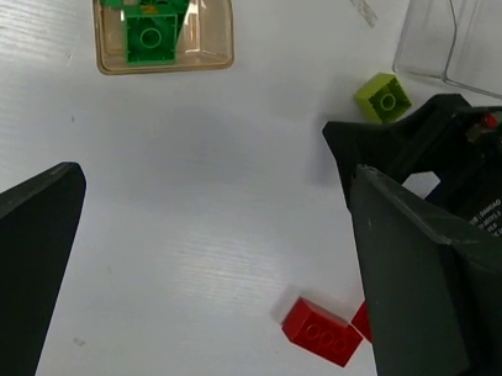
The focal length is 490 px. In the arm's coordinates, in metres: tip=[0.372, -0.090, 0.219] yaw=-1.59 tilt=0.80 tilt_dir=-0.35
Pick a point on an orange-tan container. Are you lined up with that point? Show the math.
Orange-tan container: pixel (207, 32)
Going straight down, the gripper lands at: (126, 107)
Error right in the image ≈ 0.058 m
Error up in the image ≈ 0.054 m
Image right, in the arm's axes = (cos(yaw), sin(yaw)) = (cos(-1.59), sin(-1.59)) = (-0.019, -1.000)
Image up, in the arm's axes = (-sin(yaw), cos(yaw)) = (1.000, -0.019)
Move = error right * image right + error up * image up = 0.058 * (-0.019, -1.000) + 0.054 * (1.000, -0.019) = (0.053, -0.059) m
Target = tip + move = (0.372, -0.090) + (0.053, -0.059) = (0.425, -0.149) m
Length of the move = sqrt(0.053^2 + (-0.059)^2) = 0.079 m
Lined up (within 0.02 m)? 0.079 >= 0.02, so no
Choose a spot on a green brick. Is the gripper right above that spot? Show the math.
Green brick: pixel (382, 100)
Going straight down, the gripper lands at: (126, 107)
Error right in the image ≈ 0.203 m
Error up in the image ≈ 0.003 m
Image right, in the arm's axes = (cos(yaw), sin(yaw)) = (cos(-1.59), sin(-1.59)) = (-0.019, -1.000)
Image up, in the arm's axes = (-sin(yaw), cos(yaw)) = (1.000, -0.019)
Move = error right * image right + error up * image up = 0.203 * (-0.019, -1.000) + 0.003 * (1.000, -0.019) = (-0.001, -0.203) m
Target = tip + move = (0.372, -0.090) + (-0.001, -0.203) = (0.371, -0.293) m
Length of the move = sqrt((-0.001)^2 + (-0.203)^2) = 0.203 m
Lined up (within 0.02 m)? 0.203 >= 0.02, so no
